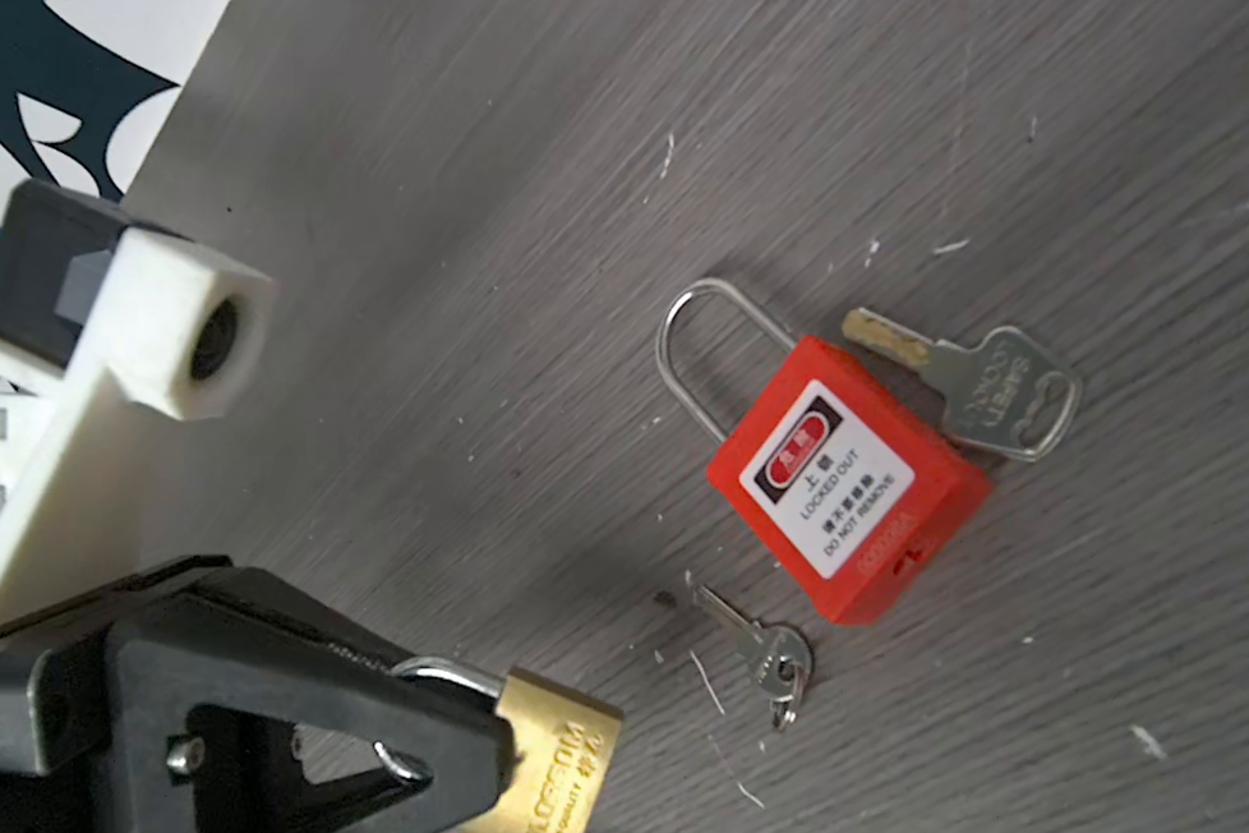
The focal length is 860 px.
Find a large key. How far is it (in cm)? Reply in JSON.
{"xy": [1001, 392], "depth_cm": 17.4}
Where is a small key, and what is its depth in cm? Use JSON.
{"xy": [772, 645], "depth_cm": 20.3}
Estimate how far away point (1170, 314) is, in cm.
15.7
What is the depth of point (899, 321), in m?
0.19
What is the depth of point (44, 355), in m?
0.17
